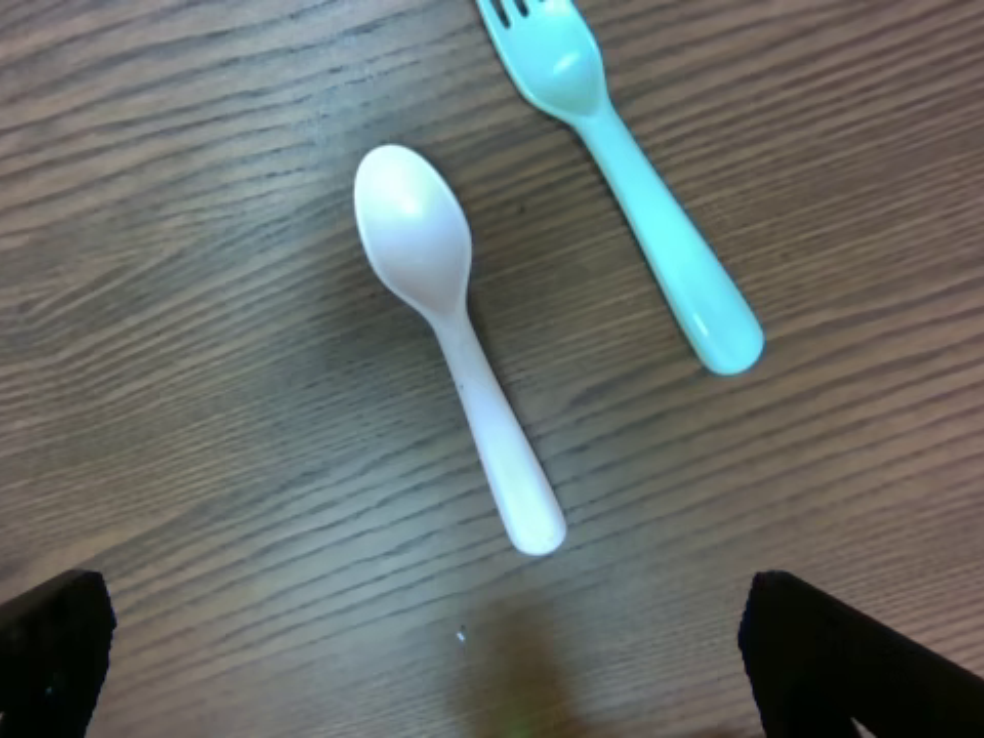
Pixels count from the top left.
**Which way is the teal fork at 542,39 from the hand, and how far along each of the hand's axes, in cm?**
I'd say 3.5 cm right, 7.7 cm up and 14.0 cm forward.

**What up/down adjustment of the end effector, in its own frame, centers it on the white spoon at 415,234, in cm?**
2.3 cm up in the wrist view.

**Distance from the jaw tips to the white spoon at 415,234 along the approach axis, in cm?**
Approx. 12.9 cm.

